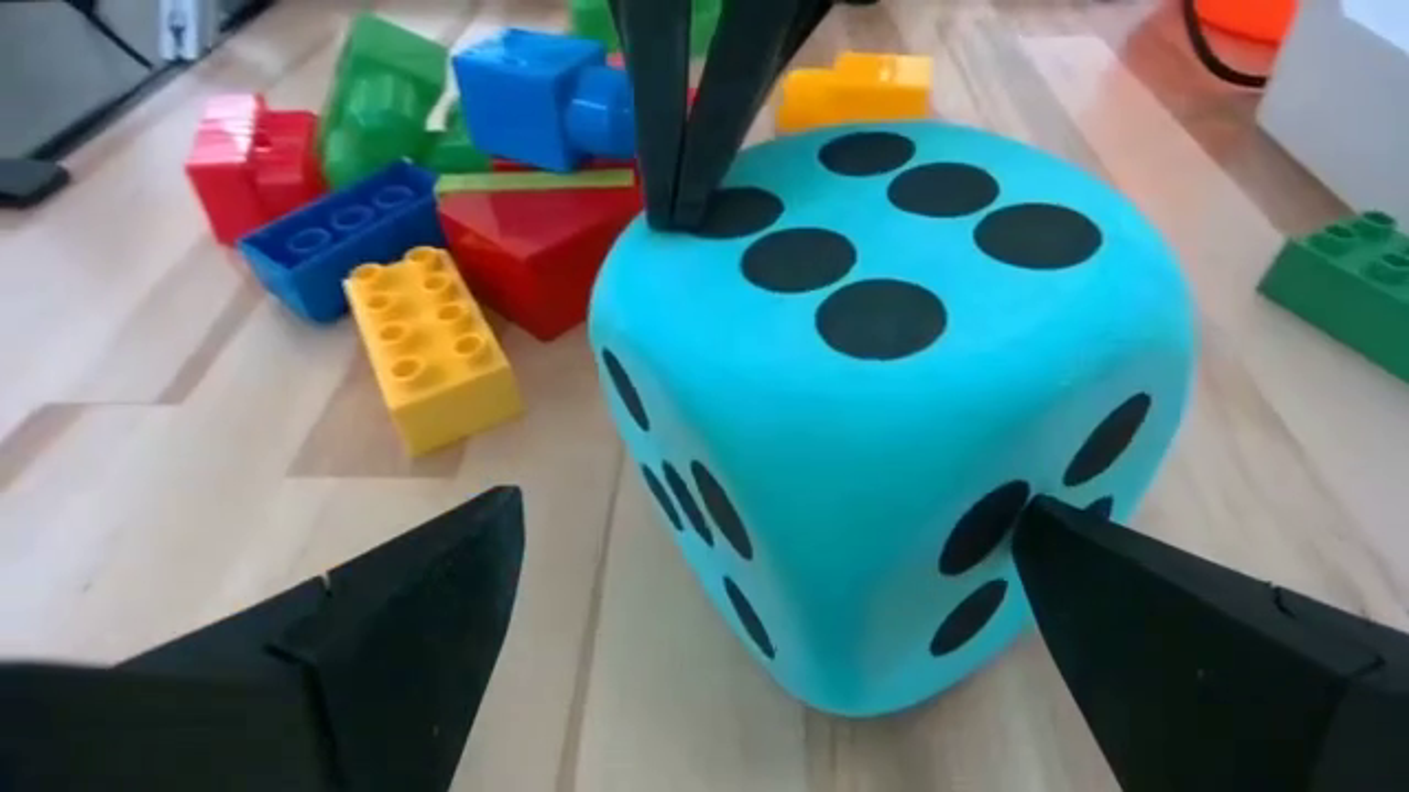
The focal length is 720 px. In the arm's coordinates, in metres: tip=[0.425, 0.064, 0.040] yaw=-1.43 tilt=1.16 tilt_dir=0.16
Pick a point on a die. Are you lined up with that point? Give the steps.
Die: at (892, 353)
Where the gripper would land, going straight down: (775, 520)
Offset right in the picture ~ 0.014 m
Offset up in the picture ~ 0.002 m
Picture right, in the arm's axes = (cos(yaw), sin(yaw)) = (cos(-1.43), sin(-1.43)) = (0.140, -0.990)
Picture up, in the arm's axes = (-sin(yaw), cos(yaw)) = (0.990, 0.140)
Move = offset right * picture right + offset up * picture up = 0.014 * (0.140, -0.990) + 0.002 * (0.990, 0.140) = (0.004, -0.014) m
New position = tip + move = (0.425, 0.064) + (0.004, -0.014) = (0.429, 0.050) m
Length of the move = sqrt(0.004**2 + (-0.014)**2) = 0.015 m
Lined up (within 0.02 m)? 0.015 < 0.02, so yes
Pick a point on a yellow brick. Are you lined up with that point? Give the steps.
Yellow brick: at (437, 359)
Where the gripper would land, going straight down: (775, 520)
Offset right in the picture ~ -0.084 m
Offset up in the picture ~ 0.078 m
Picture right, in the arm's axes = (cos(yaw), sin(yaw)) = (cos(-1.43), sin(-1.43)) = (0.140, -0.990)
Picture up, in the arm's axes = (-sin(yaw), cos(yaw)) = (0.990, 0.140)
Move = offset right * picture right + offset up * picture up = -0.084 * (0.140, -0.990) + 0.078 * (0.990, 0.140) = (0.065, 0.094) m
New position = tip + move = (0.425, 0.064) + (0.065, 0.094) = (0.490, 0.158) m
Length of the move = sqrt(0.065**2 + 0.094**2) = 0.114 m
Lined up (within 0.02 m)? 0.114 >= 0.02, so no
